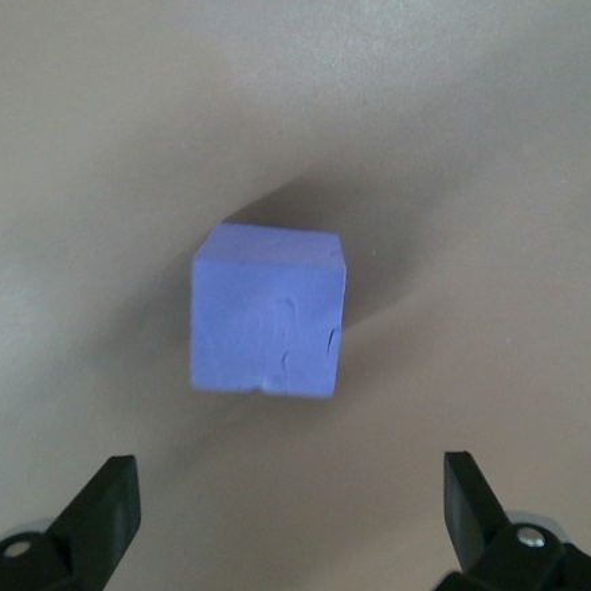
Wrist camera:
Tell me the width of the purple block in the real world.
Approximately 6.2 centimeters.
